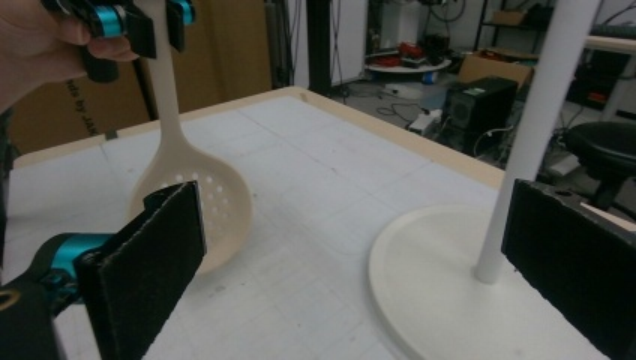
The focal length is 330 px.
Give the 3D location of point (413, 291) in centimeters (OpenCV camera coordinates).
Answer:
(8.1, 9.6, 27.8)

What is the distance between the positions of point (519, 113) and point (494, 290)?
1.611m

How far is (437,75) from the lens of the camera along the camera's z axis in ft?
10.151

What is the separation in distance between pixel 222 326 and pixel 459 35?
3699mm

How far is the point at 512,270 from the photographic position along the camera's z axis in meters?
0.293

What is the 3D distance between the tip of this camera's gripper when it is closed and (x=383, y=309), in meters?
0.186

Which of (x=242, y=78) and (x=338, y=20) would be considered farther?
(x=338, y=20)

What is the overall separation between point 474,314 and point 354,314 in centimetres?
9.5

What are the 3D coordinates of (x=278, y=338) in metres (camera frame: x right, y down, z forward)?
(-0.031, 0.126, 0.258)

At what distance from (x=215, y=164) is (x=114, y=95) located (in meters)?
1.884

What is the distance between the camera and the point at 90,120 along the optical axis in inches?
69.44

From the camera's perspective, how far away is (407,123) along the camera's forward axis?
222.6cm

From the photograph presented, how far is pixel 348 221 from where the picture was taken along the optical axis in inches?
14.71

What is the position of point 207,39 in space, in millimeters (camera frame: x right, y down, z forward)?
(-627, -797, 1851)

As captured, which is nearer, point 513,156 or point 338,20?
point 513,156

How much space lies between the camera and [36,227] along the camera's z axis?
0.382 metres

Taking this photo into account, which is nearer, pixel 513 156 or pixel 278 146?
pixel 513 156

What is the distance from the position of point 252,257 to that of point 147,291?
10.88 inches

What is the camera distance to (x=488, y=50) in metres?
2.644

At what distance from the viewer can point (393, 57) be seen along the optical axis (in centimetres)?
299.7

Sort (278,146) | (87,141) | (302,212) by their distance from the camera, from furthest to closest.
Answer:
(87,141), (278,146), (302,212)

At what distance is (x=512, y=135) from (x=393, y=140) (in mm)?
1353

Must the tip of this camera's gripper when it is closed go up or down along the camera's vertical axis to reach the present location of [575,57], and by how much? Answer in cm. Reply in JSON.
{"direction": "up", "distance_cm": 7.6}

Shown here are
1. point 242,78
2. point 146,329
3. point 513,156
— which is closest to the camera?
point 146,329

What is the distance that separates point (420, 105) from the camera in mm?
2502

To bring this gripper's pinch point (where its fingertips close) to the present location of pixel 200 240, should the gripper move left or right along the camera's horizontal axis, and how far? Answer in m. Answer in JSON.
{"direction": "left", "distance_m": 0.038}

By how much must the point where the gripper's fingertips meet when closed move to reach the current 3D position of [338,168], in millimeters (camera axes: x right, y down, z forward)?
(21, -22, 359)
